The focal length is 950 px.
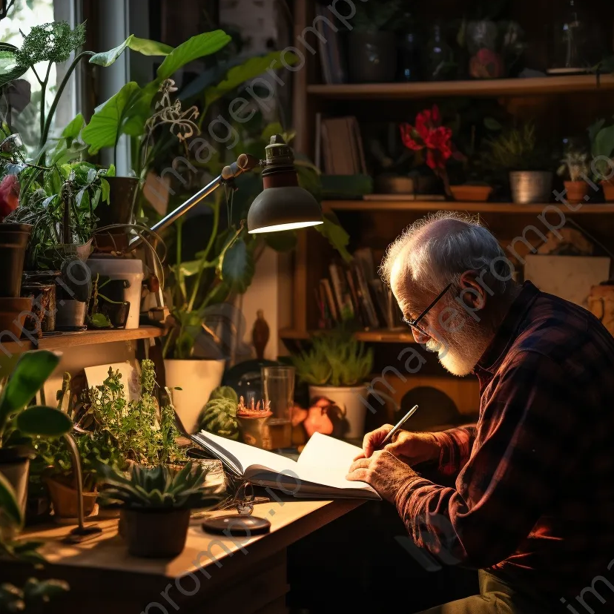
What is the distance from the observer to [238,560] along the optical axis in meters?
1.56

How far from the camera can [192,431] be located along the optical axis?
250 centimetres

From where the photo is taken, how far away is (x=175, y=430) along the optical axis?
201 centimetres

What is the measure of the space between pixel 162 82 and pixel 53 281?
0.73 meters

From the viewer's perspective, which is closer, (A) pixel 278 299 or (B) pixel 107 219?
(B) pixel 107 219

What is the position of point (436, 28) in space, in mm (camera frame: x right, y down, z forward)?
(441, -949, 3212)

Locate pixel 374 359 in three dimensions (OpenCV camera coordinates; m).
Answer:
(0.25, 0.19, 3.49)

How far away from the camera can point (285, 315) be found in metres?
3.30

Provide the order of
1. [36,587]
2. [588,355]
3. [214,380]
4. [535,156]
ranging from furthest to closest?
[535,156]
[214,380]
[588,355]
[36,587]

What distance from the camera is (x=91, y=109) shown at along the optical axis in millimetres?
2763

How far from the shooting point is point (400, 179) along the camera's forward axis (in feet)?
10.5

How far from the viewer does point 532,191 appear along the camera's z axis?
10.2 feet

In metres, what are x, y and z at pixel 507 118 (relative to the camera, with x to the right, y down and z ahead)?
(0.70, -0.66, 3.32)

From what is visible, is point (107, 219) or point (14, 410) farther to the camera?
point (107, 219)

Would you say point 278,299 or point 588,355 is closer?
point 588,355

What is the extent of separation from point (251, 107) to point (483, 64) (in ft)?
2.56

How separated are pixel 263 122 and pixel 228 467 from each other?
57.3 inches

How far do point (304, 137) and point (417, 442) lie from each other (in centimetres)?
142

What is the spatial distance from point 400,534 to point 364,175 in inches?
44.9

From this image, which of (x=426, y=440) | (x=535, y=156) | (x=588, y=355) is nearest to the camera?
(x=588, y=355)

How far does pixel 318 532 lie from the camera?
9.16 ft

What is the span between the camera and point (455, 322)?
1.93 meters

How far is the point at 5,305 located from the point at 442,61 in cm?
197
